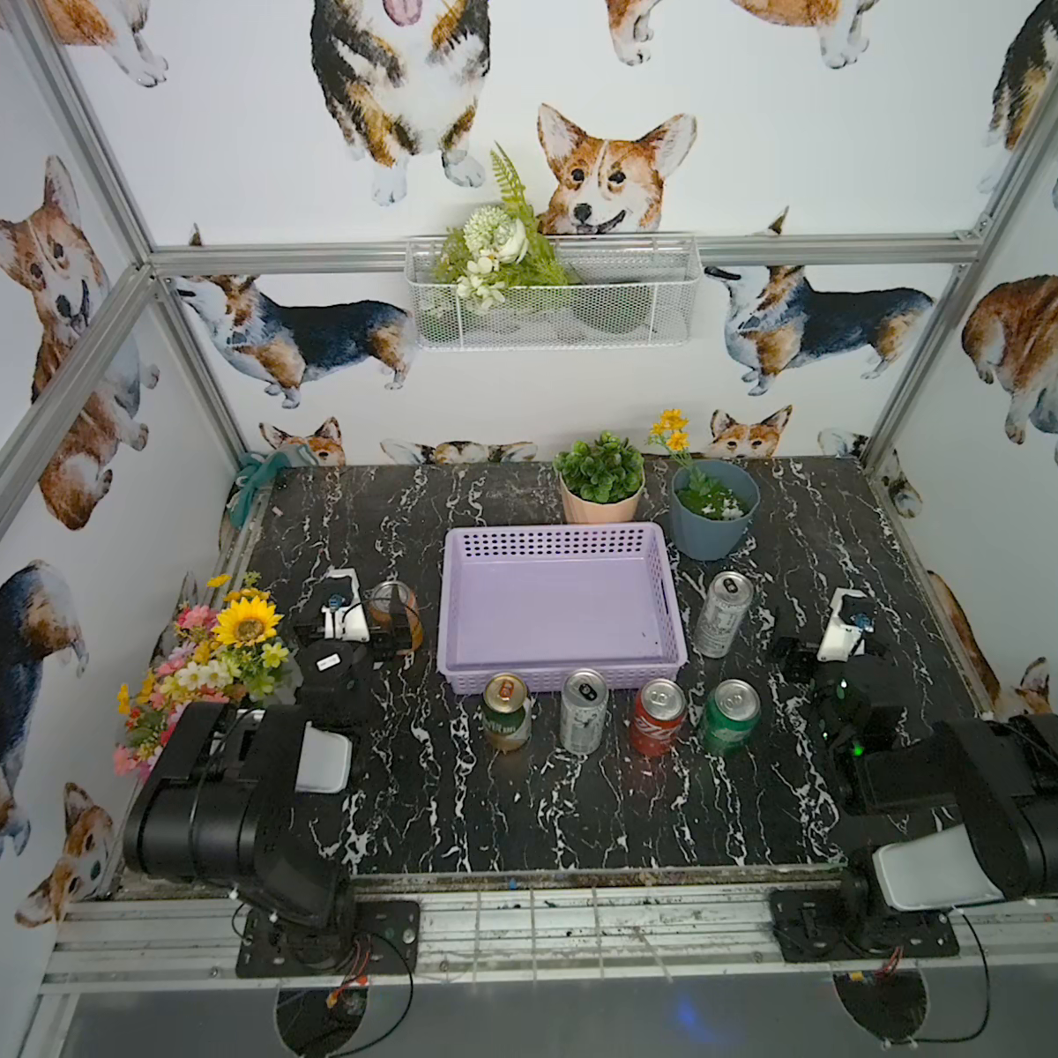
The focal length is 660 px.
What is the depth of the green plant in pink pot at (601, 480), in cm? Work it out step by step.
Endpoints: (559, 489), (643, 470)
Real size ≈ 13.8 cm
Apparent size = √((643 - 559)² + (489 - 470)²) = 86 px
Depth = focal length × real size / apparent size = 660 × 13.8 / 86 = 105.9 cm
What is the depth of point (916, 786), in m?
0.604
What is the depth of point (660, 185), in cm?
90.1
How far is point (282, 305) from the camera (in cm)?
102.5
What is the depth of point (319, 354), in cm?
109.1
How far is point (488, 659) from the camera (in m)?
0.976
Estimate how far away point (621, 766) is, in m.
0.883
